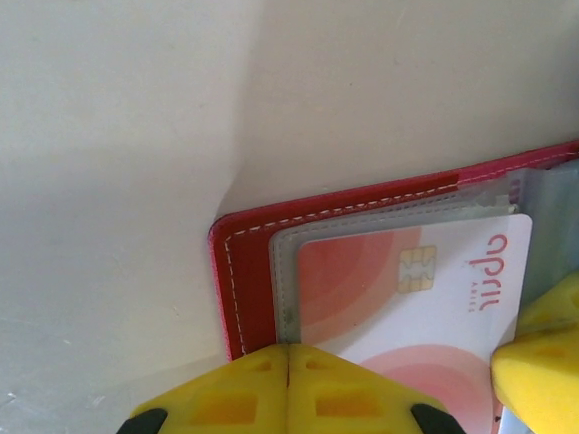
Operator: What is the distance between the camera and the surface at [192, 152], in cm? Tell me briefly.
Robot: In camera coordinates, the surface at [192, 152] has a depth of 6.7 cm.
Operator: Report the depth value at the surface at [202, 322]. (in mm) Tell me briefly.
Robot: Relative to the camera, the surface at [202, 322] sits at a depth of 81 mm.
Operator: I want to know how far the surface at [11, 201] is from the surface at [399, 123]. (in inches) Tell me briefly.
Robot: The distance from the surface at [11, 201] to the surface at [399, 123] is 2.8 in.
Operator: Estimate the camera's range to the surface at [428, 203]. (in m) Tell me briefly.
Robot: From the viewpoint of this photo, the surface at [428, 203] is 0.090 m away.
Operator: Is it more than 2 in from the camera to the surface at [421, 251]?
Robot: Yes.
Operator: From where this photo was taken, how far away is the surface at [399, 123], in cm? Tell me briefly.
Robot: Along the camera's viewing axis, the surface at [399, 123] is 8.3 cm out.
